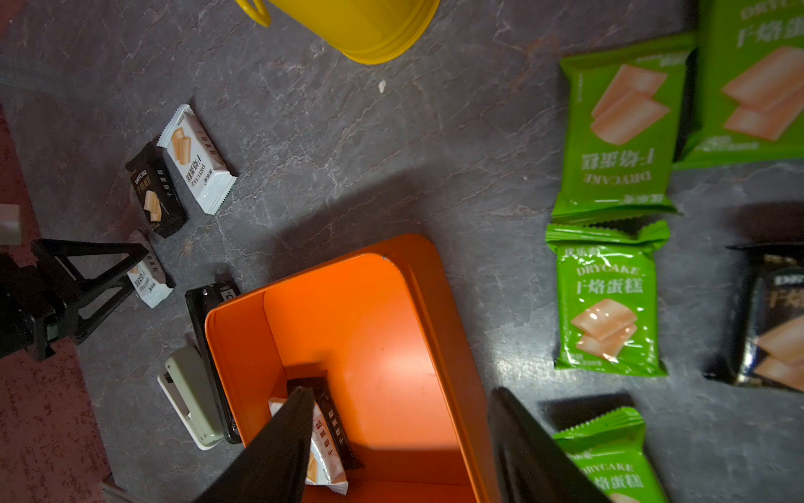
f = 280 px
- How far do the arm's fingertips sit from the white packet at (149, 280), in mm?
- 373 millimeters in a straight line.
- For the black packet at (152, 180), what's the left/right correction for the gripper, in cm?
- Should be 25.9 centimeters left.
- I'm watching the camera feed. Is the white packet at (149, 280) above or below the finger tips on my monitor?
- In the frame, the white packet at (149, 280) is above the finger tips.
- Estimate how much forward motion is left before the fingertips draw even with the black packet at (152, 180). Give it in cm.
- Close to 22.8 centimeters.
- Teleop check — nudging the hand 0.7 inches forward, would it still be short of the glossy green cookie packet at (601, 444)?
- yes
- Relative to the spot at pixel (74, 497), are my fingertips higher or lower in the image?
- The fingertips are higher in the image.
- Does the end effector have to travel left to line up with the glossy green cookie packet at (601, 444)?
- no
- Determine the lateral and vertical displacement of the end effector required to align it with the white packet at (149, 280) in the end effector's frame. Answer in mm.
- Go 292 millimeters left and 93 millimeters down.
